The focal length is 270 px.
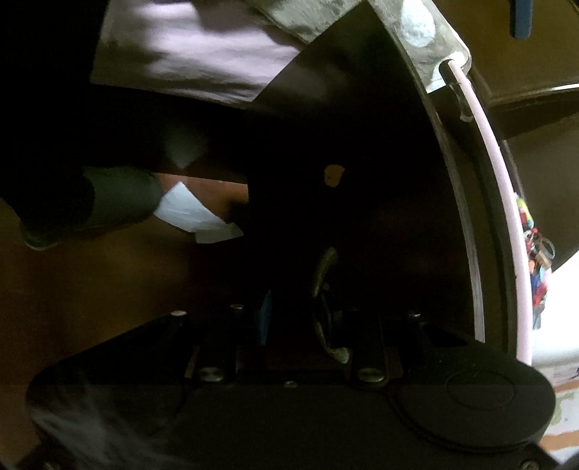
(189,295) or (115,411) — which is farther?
(189,295)

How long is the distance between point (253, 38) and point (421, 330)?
0.989ft

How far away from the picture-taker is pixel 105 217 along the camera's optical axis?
1.039 feet

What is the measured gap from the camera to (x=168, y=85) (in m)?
0.237

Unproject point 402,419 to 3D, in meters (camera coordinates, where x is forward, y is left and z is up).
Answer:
(0.041, -0.021, -0.036)

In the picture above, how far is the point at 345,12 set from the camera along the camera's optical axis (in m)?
0.223

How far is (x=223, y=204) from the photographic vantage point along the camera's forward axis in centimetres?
52.1

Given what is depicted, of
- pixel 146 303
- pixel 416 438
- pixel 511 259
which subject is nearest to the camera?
pixel 416 438

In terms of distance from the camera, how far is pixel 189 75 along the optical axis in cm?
23.3

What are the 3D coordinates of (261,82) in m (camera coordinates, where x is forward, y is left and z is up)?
(0.276, 0.037, 0.178)

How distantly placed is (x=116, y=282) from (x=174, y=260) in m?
0.109

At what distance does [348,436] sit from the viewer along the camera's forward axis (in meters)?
0.038

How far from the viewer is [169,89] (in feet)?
0.797

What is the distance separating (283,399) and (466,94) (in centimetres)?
30.9

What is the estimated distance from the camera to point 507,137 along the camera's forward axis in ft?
1.402

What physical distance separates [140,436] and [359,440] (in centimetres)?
4.0

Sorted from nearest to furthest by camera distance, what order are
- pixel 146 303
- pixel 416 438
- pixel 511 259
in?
pixel 416 438 < pixel 511 259 < pixel 146 303

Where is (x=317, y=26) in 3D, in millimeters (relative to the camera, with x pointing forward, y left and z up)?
(235, -28, 236)

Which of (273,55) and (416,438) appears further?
(273,55)

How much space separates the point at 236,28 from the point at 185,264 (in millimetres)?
369

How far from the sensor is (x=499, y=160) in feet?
0.632

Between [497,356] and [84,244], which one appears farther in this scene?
[84,244]

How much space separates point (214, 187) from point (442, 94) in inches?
16.91
